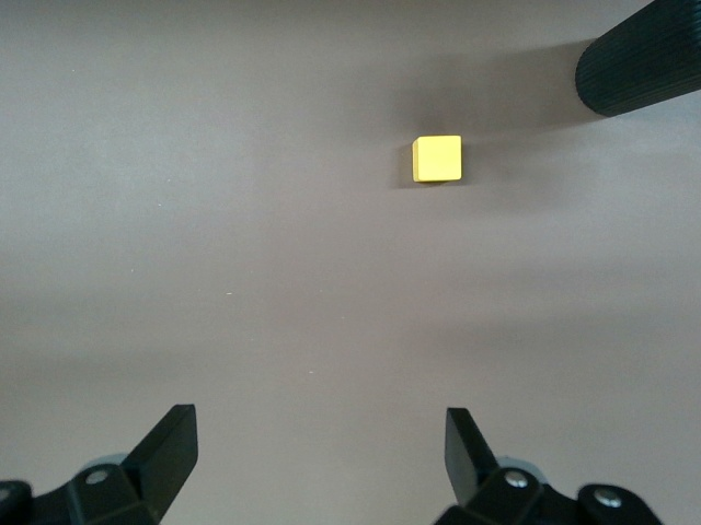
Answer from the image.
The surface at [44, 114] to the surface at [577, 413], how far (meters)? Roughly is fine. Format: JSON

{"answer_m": 0.81}

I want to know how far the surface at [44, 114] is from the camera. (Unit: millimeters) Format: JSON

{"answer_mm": 527}

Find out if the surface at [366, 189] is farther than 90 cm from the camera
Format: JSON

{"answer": false}

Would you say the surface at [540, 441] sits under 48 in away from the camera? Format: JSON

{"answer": true}

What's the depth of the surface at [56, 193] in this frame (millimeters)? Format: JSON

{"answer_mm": 542}

